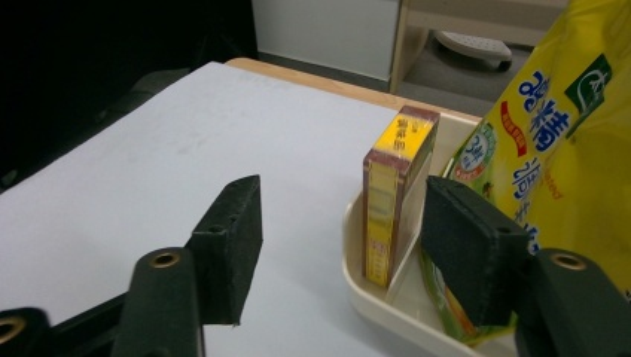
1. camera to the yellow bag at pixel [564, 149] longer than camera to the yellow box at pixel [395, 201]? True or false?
false
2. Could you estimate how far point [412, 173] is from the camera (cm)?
It's about 17.7 centimetres away.
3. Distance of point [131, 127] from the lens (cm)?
The depth is 39.9 centimetres.
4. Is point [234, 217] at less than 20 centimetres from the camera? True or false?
true
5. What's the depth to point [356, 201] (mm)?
191 millimetres.
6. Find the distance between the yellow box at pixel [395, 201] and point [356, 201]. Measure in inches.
They're about 0.9 inches apart.
